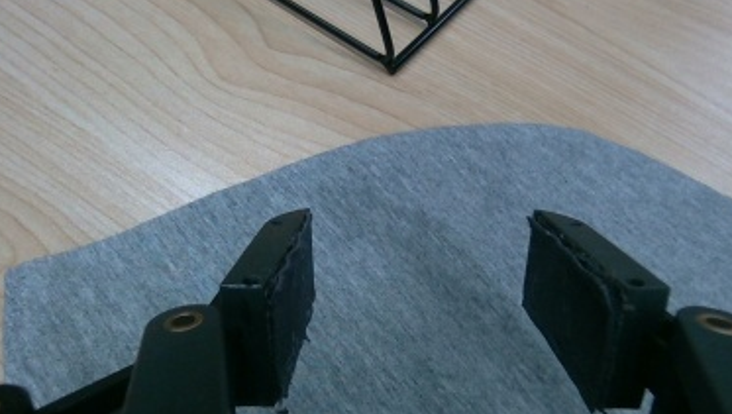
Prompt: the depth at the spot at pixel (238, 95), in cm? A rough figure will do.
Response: 17 centimeters.

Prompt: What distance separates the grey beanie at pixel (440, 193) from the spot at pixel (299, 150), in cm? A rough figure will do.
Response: 5 centimeters.

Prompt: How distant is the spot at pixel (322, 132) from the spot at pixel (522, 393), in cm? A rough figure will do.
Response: 11 centimeters.

